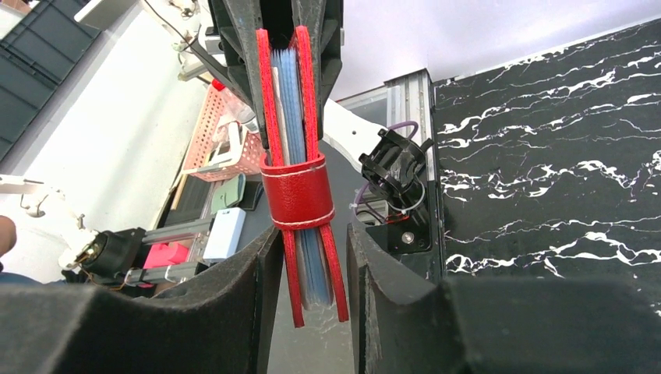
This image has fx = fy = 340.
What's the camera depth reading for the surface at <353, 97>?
31.6in.
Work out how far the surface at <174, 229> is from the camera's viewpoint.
33.6in.
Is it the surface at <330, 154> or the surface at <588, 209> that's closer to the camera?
The surface at <588, 209>.
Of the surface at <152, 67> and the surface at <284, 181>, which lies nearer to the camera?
The surface at <284, 181>.
